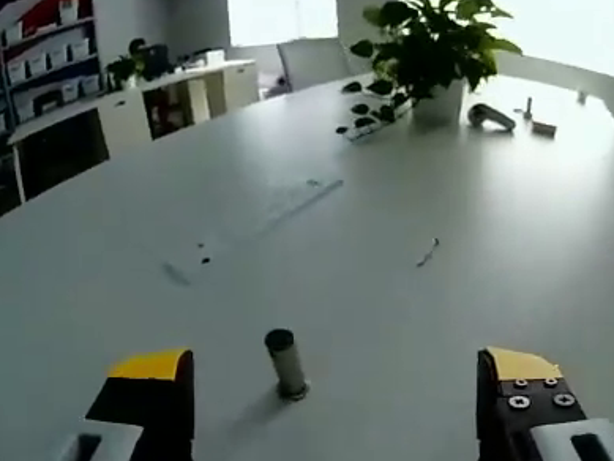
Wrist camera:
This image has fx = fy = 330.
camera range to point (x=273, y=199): 0.493m
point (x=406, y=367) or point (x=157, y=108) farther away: Point (x=157, y=108)
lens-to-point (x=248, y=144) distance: 0.713m
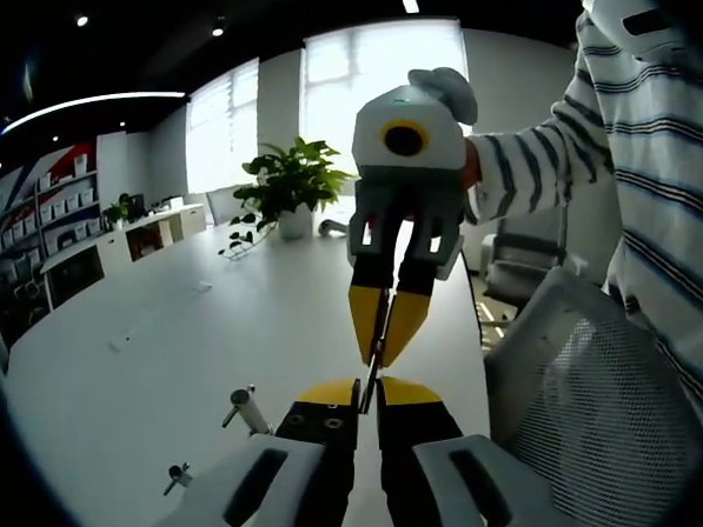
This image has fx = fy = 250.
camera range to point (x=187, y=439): 0.176m
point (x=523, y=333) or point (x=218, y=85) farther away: Point (x=218, y=85)
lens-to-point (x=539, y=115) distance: 1.513m
